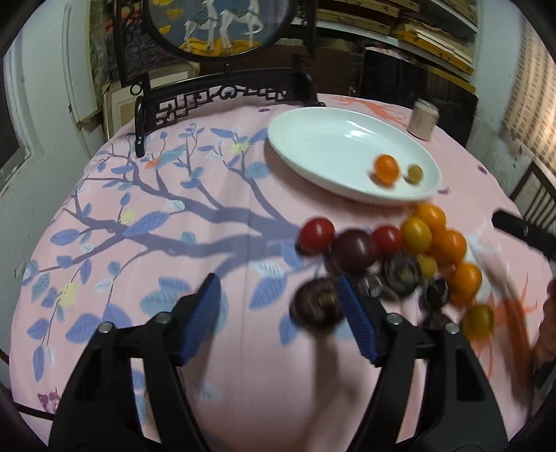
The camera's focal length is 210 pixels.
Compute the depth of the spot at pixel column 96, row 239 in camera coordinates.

17.7 centimetres

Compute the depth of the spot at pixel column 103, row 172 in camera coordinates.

25.8 centimetres

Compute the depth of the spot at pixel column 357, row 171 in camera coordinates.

26.1 centimetres

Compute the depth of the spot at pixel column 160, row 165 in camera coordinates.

26.8 centimetres

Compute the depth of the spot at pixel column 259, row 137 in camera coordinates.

30.5 centimetres

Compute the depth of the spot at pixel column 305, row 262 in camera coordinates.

17.5 centimetres

